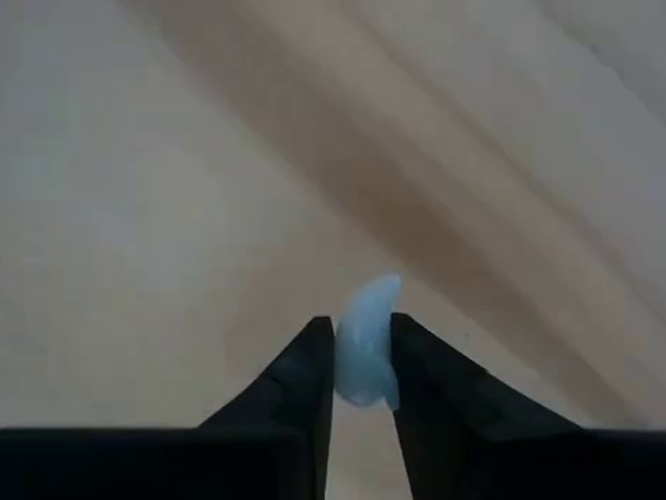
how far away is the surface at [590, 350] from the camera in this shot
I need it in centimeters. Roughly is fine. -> 15 cm
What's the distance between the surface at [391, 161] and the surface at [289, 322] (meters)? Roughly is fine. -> 0.07 m
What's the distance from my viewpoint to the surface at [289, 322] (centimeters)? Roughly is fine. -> 16 cm
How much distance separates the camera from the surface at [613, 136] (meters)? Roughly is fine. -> 0.14 m
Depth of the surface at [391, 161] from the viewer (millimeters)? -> 149 mm
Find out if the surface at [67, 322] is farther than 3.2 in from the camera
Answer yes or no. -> Yes
